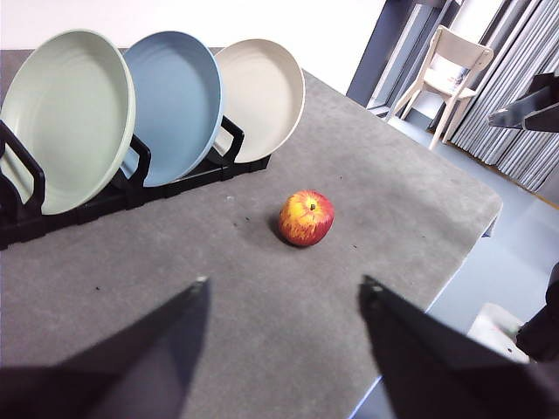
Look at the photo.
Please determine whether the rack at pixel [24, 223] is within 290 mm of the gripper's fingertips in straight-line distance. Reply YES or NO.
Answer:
NO
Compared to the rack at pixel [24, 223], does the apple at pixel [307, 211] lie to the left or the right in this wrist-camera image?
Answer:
right
